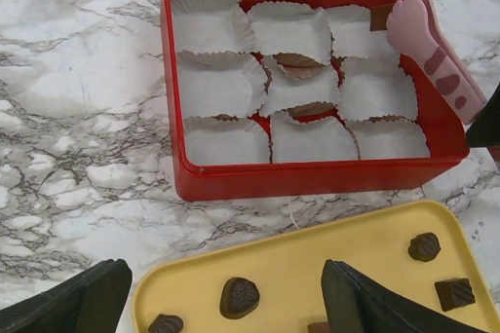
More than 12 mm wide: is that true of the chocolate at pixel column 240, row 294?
yes

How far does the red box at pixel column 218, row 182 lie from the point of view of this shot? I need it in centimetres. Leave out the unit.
29.0

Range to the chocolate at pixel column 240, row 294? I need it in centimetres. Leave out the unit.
29.4

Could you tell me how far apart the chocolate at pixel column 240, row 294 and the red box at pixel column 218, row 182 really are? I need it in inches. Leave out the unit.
3.4

